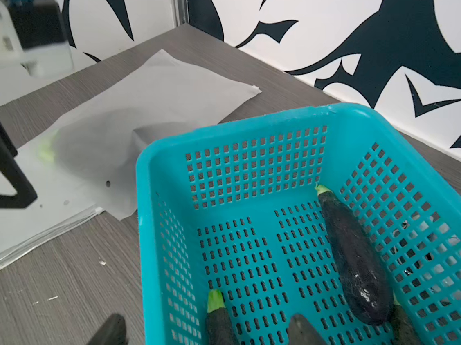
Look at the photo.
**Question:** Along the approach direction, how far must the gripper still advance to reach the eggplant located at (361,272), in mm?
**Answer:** That'd be 127 mm.

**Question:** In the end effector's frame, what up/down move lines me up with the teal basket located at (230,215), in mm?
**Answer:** For the arm to point straight at the teal basket located at (230,215), its up/down shift in the end effector's frame is 112 mm down.

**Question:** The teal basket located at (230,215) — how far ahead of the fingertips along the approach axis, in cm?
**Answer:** The teal basket located at (230,215) is 22.0 cm ahead.

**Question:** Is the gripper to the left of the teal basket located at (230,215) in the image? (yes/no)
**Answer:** Yes

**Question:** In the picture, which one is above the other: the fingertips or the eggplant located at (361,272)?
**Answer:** In the picture, the eggplant located at (361,272) is above the fingertips.

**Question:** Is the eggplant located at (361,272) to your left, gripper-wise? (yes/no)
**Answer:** No

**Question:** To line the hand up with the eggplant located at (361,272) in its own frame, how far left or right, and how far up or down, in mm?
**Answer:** The in-plane displacement from the gripper axis to the eggplant located at (361,272) amounts to 135 mm right and 105 mm down.

